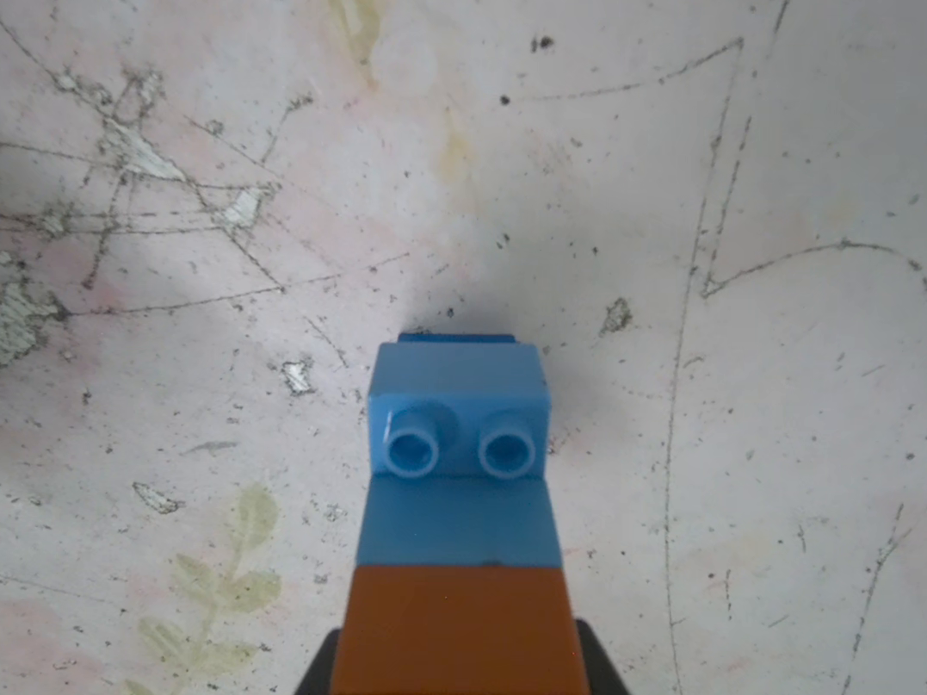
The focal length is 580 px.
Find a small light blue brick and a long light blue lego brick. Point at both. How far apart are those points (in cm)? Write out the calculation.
Small light blue brick: at (458, 396), depth ≈ 10.2 cm
Long light blue lego brick: at (435, 522), depth ≈ 9.4 cm
Gap in the image plane ≈ 1.9 cm
Depth gap = 10.2 - 9.4 = 0.8 cm
Distance = √(gap in the image plane² + depth gap²) = √(1.9² + 0.8²) = 2.1 cm
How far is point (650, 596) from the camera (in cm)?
19.4
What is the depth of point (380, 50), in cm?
13.0
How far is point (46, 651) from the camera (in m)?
0.206
